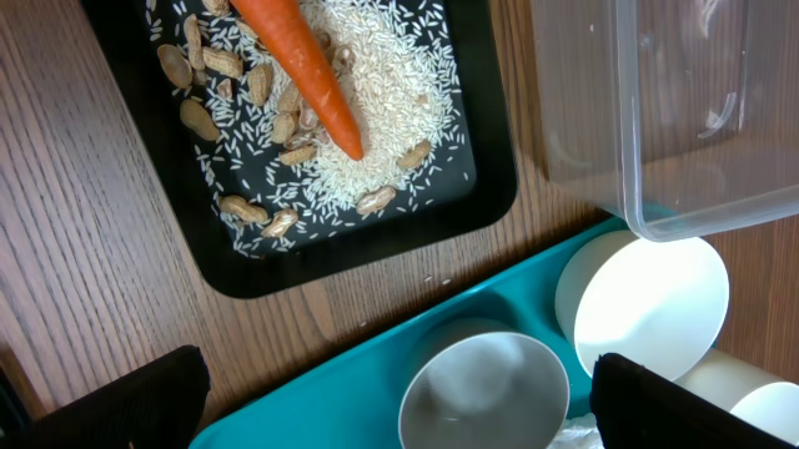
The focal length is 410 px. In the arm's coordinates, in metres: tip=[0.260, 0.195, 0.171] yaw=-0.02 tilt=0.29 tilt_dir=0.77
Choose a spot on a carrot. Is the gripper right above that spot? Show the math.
Carrot: pixel (272, 29)
Spot straight below the gripper: (344, 210)
Error right in the image ≈ -0.035 m
Error up in the image ≈ 0.099 m
Image right, in the arm's axes = (cos(yaw), sin(yaw)) = (cos(-0.02), sin(-0.02)) = (1.000, -0.020)
Image up, in the arm's axes = (-sin(yaw), cos(yaw)) = (0.020, 1.000)
Move = error right × image right + error up × image up = -0.035 × (1.000, -0.020) + 0.099 × (0.020, 1.000) = (-0.033, 0.100) m
Target = tip + move = (0.260, 0.195) + (-0.033, 0.100) = (0.227, 0.295) m
Distance to move = √((-0.033)² + 0.100²) = 0.105 m
Lined up (within 0.02 m)? 0.105 ≥ 0.02, so no
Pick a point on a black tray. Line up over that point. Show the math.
Black tray: pixel (245, 278)
Spot straight below the gripper: (344, 210)
Error right in the image ≈ -0.060 m
Error up in the image ≈ -0.036 m
Image right, in the arm's axes = (cos(yaw), sin(yaw)) = (cos(-0.02), sin(-0.02)) = (1.000, -0.020)
Image up, in the arm's axes = (-sin(yaw), cos(yaw)) = (0.020, 1.000)
Move = error right × image right + error up × image up = -0.060 × (1.000, -0.020) + (-0.036) × (0.020, 1.000) = (-0.061, -0.035) m
Target = tip + move = (0.260, 0.195) + (-0.061, -0.035) = (0.199, 0.160) m
Distance to move = √((-0.061)² + (-0.035)²) = 0.070 m
Lined up to begin with (within 0.02 m)? 0.070 ≥ 0.02, so no
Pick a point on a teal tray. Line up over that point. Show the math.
Teal tray: pixel (333, 409)
Spot straight below the gripper: (344, 210)
Error right in the image ≈ -0.011 m
Error up in the image ≈ -0.152 m
Image right, in the arm's axes = (cos(yaw), sin(yaw)) = (cos(-0.02), sin(-0.02)) = (1.000, -0.020)
Image up, in the arm's axes = (-sin(yaw), cos(yaw)) = (0.020, 1.000)
Move = error right × image right + error up × image up = -0.011 × (1.000, -0.020) + (-0.152) × (0.020, 1.000) = (-0.014, -0.152) m
Target = tip + move = (0.260, 0.195) + (-0.014, -0.152) = (0.246, 0.043) m
Distance to move = √((-0.014)² + (-0.152)²) = 0.153 m
Lined up to begin with (within 0.02 m)? 0.153 ≥ 0.02, so no
